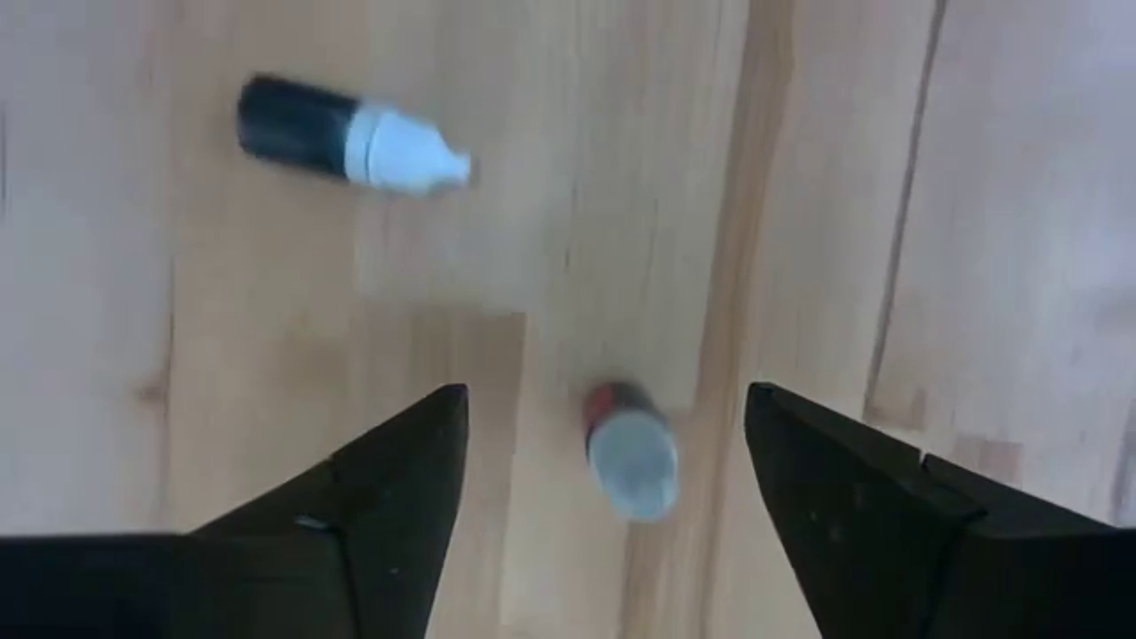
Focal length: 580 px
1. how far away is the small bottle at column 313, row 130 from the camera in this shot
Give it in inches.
4.7 inches
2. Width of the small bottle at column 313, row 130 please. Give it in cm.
1.7 centimeters
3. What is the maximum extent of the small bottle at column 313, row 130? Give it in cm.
4.9 centimeters
